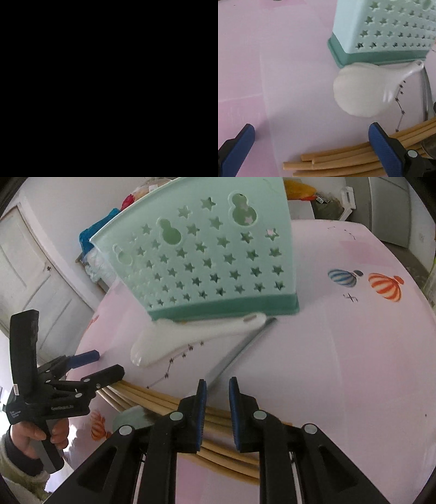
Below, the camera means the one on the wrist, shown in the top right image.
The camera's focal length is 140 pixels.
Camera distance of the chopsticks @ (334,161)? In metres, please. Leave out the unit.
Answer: 0.103
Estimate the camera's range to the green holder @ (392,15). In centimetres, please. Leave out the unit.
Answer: 12.0
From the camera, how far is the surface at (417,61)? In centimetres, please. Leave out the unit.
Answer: 19.7
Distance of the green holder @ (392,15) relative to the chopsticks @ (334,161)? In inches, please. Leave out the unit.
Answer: 5.7
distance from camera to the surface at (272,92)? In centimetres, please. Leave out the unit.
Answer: 13.6
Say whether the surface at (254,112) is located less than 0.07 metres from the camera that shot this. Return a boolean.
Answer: False
